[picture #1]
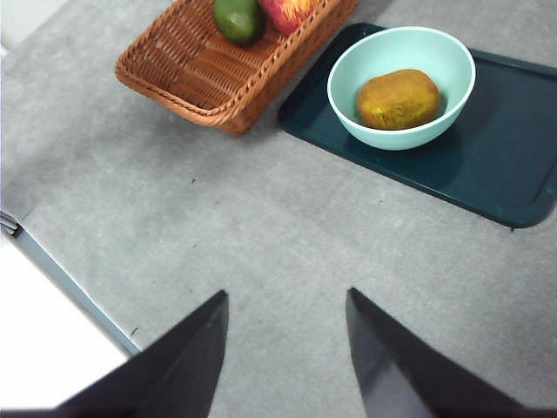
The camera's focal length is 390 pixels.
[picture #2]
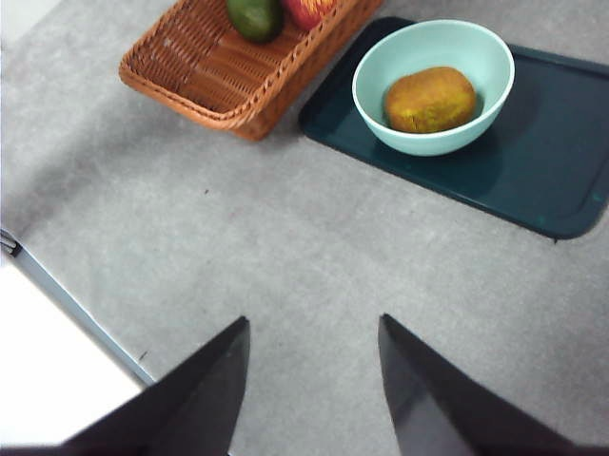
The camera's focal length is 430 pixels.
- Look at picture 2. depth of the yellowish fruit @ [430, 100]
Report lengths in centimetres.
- About 33.6 cm.
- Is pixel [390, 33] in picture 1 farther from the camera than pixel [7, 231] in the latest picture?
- No.
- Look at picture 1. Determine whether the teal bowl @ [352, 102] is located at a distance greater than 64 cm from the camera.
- No.
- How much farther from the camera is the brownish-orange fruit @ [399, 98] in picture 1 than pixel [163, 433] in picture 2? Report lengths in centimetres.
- 26.8 cm.
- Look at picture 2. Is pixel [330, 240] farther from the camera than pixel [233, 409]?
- Yes.
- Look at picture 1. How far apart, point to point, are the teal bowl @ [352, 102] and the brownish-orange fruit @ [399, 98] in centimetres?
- About 4.9 cm.
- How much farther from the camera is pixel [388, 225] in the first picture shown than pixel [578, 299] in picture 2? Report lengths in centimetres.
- 5.1 cm.
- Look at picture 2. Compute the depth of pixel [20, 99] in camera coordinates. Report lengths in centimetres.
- About 58.3 cm.
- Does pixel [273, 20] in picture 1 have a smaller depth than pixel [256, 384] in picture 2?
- No.
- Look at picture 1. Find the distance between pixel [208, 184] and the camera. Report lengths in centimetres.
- About 41.2 cm.
